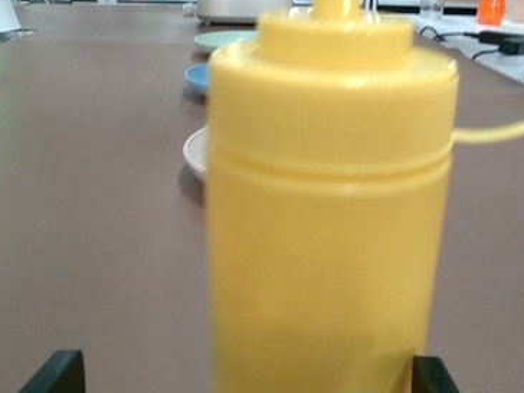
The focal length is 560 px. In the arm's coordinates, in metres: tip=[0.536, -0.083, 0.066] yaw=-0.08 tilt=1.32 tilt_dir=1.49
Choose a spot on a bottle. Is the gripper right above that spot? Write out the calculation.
Bottle: at (330, 147)
Spot straight below the gripper: (253, 367)
Gap right in the picture ≈ 0.017 m
Gap up in the picture ≈ -0.028 m (as if seen from straight overhead; perspective puts the point's pixel above the landing spot)
Picture right, in the arm's axes = (cos(yaw), sin(yaw)) = (cos(-0.08), sin(-0.08)) = (0.997, -0.080)
Picture up, in the arm's axes = (-sin(yaw), cos(yaw)) = (0.080, 0.997)
Move = gap right * picture right + gap up * picture up = 0.017 * (0.997, -0.080) + (-0.028) * (0.080, 0.997) = (0.015, -0.029) m
Target = tip + move = (0.536, -0.083) + (0.015, -0.029) = (0.551, -0.112) m
Distance to move = sqrt(0.015^2 + (-0.029)^2) = 0.033 m
Lined up (within 0.02 m)? 0.033 >= 0.02, so no
